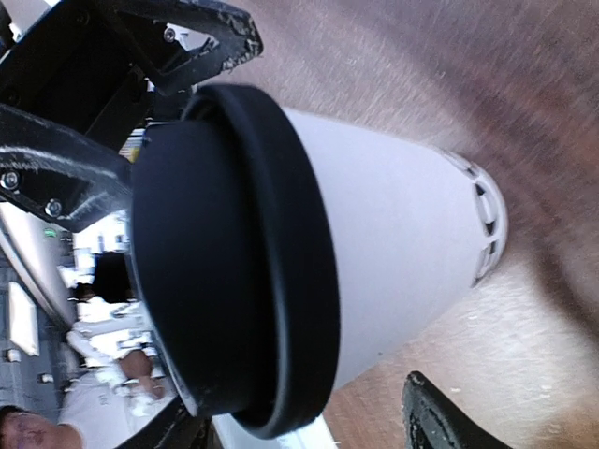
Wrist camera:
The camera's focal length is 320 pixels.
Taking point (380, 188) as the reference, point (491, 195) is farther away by 4.5cm.
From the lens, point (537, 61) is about 8.9cm away.
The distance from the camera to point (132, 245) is 4.1cm.
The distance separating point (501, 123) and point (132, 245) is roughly 13.3cm.
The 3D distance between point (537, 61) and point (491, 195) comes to 5.9cm.
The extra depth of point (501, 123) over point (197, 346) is 6.6cm.
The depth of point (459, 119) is 12.5cm.
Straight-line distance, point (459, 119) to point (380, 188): 9.1cm.
